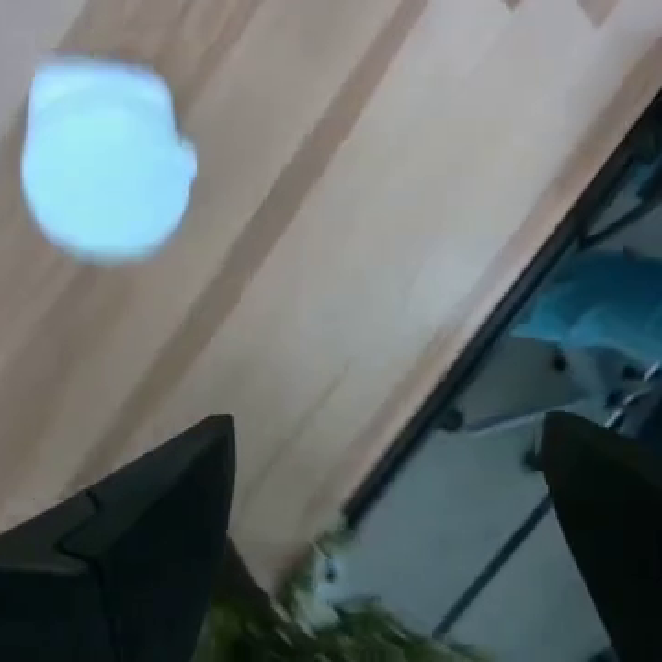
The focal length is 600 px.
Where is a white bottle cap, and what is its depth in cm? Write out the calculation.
Pixel: (109, 157)
Edges: (23, 152), (195, 171)
Apparent size = sqrt((195 - 23)**2 + (171 - 152)**2) = 173 px
True size ~ 4.1 cm
Depth = focal length * true size / apparent size = 600 * 4.1 / 173 = 14.2 cm
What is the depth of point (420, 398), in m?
0.34
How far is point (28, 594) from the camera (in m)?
0.05
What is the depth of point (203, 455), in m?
0.09
